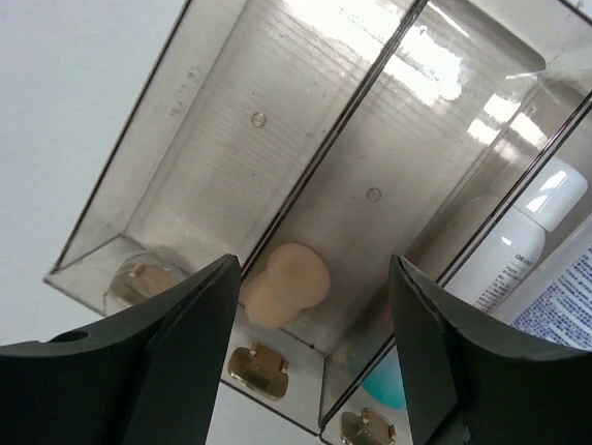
### If the image were cropped to keep only x < width / 2, would the white cap located at (559, 186) be cut out? Return JSON.
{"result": "yes"}

### From the camera's spot, on which side of the round beige puff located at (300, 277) should I tell someone to look for the white cap located at (559, 186), left or right? Return JSON.
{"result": "right"}

### If a printer prints this photo starting from its bottom edge, which of the white cap located at (559, 186) or the round beige puff gets printed first? Return JSON.
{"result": "the round beige puff"}

### Which of the white cap located at (559, 186) or the round beige puff would a wiper moving upward from the image's bottom border reach sooner? Return JSON.
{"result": "the round beige puff"}

